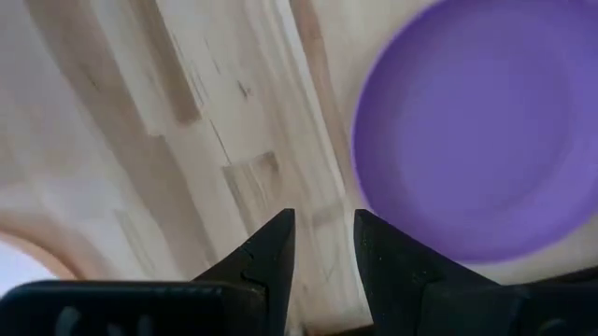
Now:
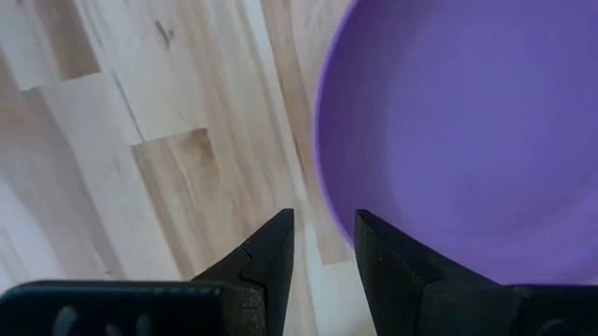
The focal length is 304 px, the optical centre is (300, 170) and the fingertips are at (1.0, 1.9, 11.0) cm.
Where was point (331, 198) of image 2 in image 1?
[367, 194]
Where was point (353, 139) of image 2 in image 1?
[378, 152]
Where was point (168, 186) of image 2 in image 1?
[248, 193]
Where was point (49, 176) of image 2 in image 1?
[167, 191]
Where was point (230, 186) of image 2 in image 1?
[291, 190]
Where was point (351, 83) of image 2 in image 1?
[376, 114]
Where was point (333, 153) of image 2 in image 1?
[365, 164]
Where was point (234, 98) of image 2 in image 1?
[293, 130]
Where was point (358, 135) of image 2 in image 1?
[381, 149]
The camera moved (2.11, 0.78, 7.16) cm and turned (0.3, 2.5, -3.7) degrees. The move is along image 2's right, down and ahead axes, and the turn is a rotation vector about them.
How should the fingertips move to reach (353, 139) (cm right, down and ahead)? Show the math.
Same point in image 1: (378, 152)
Lens distortion: small
Without the rotation = (378, 152) rotated by (-0.3, -2.5, 3.7) degrees = (365, 158)
Disparity in y = 158 − 139 = 19 px
Pixels from centre = 158 − 170 = -12 px
Depth = (focal length × move down − pixels from centre × move ahead) / disparity = (304 × 0.78 − (-12) × 7.16) / 19 = (237.12 − (-85.92)) / 19 = 323.04 / 19 = 17.0 cm
Right of the camera = (x − centre x) × depth / focal length = (353 − 300) × 17.0 / 304 = 3.0 cm
Down from the camera = (y − centre y) × depth / focal length = (139 − 170) × 17.0 / 304 = -1.7 cm
From the fingertips = (right, down, depth) − fingertips = (3.0, -1.7, 17.0) − (1.0, 1.9, 11.0) = (2.0, -3.6, 6.0) cm
Between the fingers? no
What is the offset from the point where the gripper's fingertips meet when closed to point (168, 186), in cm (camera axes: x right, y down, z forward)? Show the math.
Same point in image 1: (248, 193)
Lens distortion: small
Without the rotation = (248, 193) rotated by (-0.3, -2.5, 3.7) degrees = (233, 191)
Disparity in x = 233 − 168 = 65 px
Pixels from centre = 233 − 300 = -67 px
Depth = (focal length × move right − pixels from centre × move ahead) / disparity = (304 × 2.11 − (-67) × 7.16) / 65 = (641.44 − (-479.72)) / 65 = 1121.16 / 65 = 17.2 cm
Right of the camera = (x − centre x) × depth / focal length = (168 − 300) × 17.2 / 304 = -7.5 cm
Down from the camera = (y − centre y) × depth / focal length = (186 − 170) × 17.2 / 304 = 0.9 cm
From the fingertips = (right, down, depth) − fingertips = (-7.5, 0.9, 17.2) − (1.0, 1.9, 11.0) = (-8.5, -1.0, 6.2) cm
Between the fingers? no
